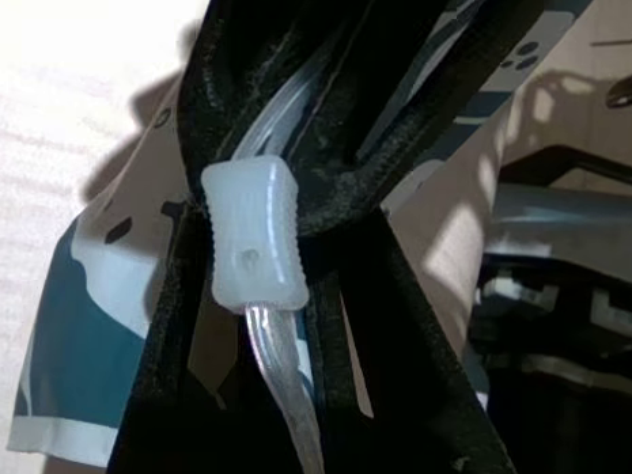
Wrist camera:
Quick one: the point at <530, 177> or the point at <230, 18>, which is farther out from the camera? Use a full sentence.
Of the point at <230, 18> and the point at <530, 177>, the one farther from the camera is the point at <530, 177>.
Is the point at <165, 80> nearer to the camera than the point at <545, 16>, or the other way round? Use a full sentence.
In this photo, of the point at <545, 16> and the point at <165, 80>, the one closer to the camera is the point at <545, 16>.
Measure the point at <230, 18> to the point at <545, 16>, straight line. [centimetres] Roughly is fine. Use a full sentence.
distance from the point at <230, 18> to the point at <545, 16> is roughly 3cm
What's the depth of the point at <560, 12> in this frame? [centimetres] Roughly is fine. Use a full sentence.
From where the picture was taken, the point at <560, 12> is about 8cm away.
Quick one: depth of the point at <582, 110>? [centimetres] Roughly is fine. Use a full sentence.
The estimated depth of the point at <582, 110> from the camera is 105cm.
What's the as-the-crow-flies distance from the point at <530, 177> to the point at <560, 12>? [centimetres] Roughly is fine. Use a full sentence.
The real-world distance between the point at <530, 177> and the point at <560, 12> is approximately 87cm.
